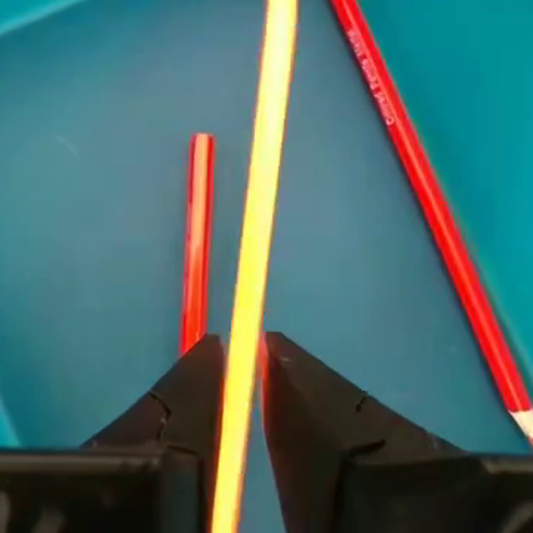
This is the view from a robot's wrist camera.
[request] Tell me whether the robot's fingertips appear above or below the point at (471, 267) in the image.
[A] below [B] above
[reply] A
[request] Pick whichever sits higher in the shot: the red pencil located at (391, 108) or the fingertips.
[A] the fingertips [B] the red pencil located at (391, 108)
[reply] B
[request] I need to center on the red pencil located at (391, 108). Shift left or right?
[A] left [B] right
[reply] B
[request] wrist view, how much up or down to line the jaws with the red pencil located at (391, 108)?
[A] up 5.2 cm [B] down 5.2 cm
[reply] A
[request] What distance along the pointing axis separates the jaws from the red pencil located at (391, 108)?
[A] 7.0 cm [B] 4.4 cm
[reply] A
